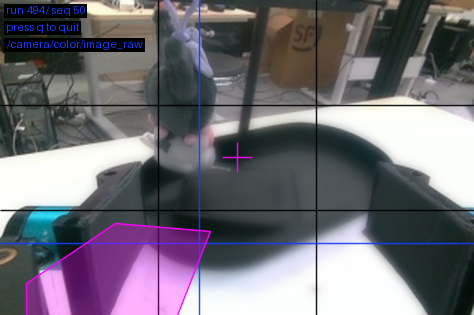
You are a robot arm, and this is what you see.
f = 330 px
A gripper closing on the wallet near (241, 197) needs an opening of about 11.2 cm.
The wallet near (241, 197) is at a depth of 30.4 cm.
